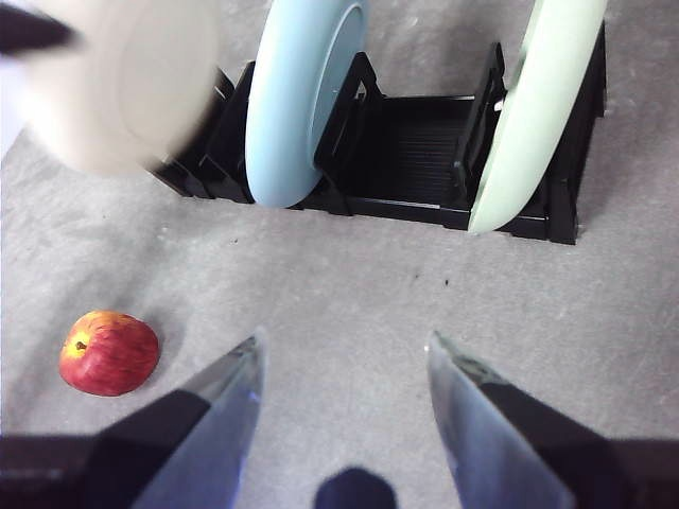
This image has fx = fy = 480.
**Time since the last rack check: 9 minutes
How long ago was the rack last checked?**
9 minutes ago

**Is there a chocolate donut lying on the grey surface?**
No, there is no chocolate donut in view.

**What distance separates the surface at 136,481 from the camera?**
64 millimeters

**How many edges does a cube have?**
A cube has twelve edges.

**Looking at this photo, what's the depth of the apple at 108,352?**
388 millimeters

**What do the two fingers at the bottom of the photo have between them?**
Nothing, they're open

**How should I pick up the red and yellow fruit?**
Grip it gently around its sides so it doesn't bruise or roll away.

